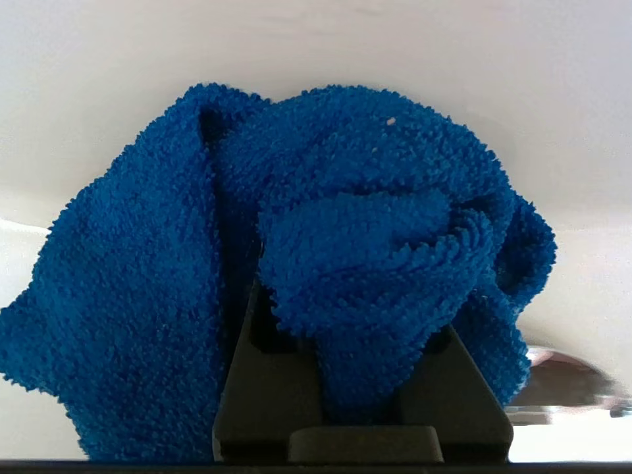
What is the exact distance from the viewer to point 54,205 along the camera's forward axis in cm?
14.9

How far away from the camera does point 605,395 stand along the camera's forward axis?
14.6 centimetres

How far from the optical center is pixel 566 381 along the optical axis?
0.478ft

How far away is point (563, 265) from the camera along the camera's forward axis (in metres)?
0.149

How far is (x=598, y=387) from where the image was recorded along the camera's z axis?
0.145 meters

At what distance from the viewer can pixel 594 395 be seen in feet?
0.478

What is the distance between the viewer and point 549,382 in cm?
14.6
